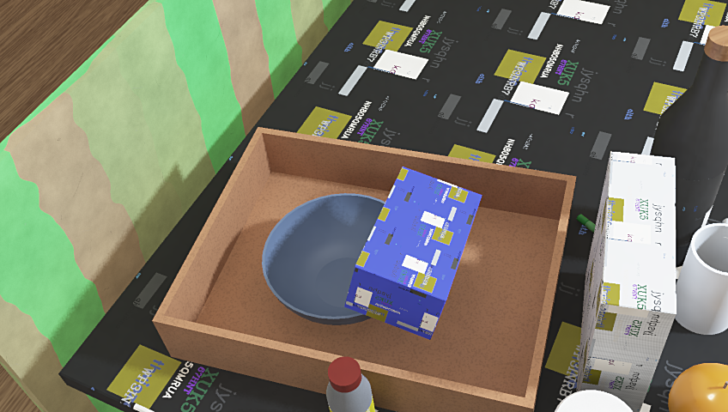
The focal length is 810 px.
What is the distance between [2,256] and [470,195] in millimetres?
517

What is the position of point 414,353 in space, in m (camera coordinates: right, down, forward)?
(0.055, 0.161, 0.879)

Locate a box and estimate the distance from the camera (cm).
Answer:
[413, 253], 79.7 cm

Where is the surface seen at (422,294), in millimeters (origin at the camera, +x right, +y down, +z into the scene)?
(56, 84, 765)

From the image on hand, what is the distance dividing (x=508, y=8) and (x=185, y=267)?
0.684 metres

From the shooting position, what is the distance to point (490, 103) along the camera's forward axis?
44.51 inches

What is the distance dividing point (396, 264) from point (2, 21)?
7.576 ft

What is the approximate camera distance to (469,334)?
2.914ft

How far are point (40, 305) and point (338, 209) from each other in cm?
37.3

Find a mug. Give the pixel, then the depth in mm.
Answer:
(705, 281), 806 mm

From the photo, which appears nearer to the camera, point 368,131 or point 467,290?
point 467,290

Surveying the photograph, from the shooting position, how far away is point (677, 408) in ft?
2.494

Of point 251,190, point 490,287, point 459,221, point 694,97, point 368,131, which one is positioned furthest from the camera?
point 368,131

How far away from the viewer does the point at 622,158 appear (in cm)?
76.8

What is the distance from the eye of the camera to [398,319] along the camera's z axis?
79.9 cm

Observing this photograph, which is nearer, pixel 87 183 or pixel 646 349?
pixel 646 349

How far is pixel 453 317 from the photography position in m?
0.904

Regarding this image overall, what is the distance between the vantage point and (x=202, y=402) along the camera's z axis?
86.6 cm

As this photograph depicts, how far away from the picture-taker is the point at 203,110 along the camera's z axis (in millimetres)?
1155

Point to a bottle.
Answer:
(348, 387)
